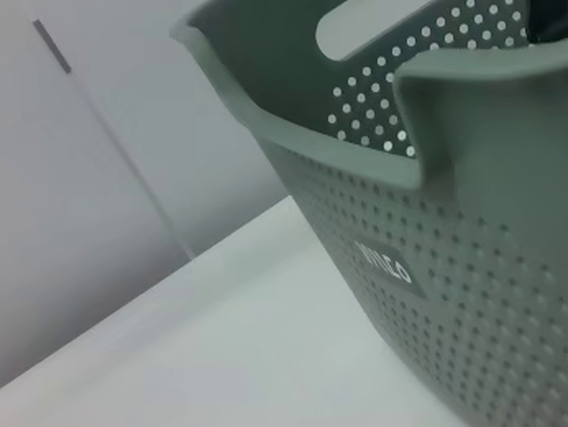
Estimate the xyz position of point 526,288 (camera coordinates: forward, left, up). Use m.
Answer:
(0.259, -0.064, -0.020)

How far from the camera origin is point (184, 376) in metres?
0.614

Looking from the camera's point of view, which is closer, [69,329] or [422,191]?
[422,191]

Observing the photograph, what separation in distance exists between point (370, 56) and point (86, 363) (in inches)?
12.74

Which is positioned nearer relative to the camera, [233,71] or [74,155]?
[233,71]

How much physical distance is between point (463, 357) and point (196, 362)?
30.1cm

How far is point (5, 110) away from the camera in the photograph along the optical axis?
0.744 meters

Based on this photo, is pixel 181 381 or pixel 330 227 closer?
pixel 330 227

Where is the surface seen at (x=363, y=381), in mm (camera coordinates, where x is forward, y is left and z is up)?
(504, -40, -85)

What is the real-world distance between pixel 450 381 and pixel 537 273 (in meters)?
0.157

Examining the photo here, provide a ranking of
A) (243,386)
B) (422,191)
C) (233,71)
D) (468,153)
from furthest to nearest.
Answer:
(243,386) > (233,71) > (422,191) > (468,153)

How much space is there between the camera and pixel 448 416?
1.455ft

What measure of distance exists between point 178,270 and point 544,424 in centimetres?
48.1

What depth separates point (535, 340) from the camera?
0.910 feet

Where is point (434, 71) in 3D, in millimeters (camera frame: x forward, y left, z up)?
(208, -32, 30)

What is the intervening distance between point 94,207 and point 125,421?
0.223 metres

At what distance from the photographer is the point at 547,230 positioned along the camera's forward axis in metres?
0.226

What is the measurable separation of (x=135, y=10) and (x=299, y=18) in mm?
272

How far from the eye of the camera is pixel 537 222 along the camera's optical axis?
227mm

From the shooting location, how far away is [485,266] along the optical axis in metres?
0.273

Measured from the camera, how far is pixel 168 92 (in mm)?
767

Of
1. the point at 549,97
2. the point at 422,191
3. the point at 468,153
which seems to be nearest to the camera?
the point at 549,97

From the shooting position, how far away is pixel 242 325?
2.073ft
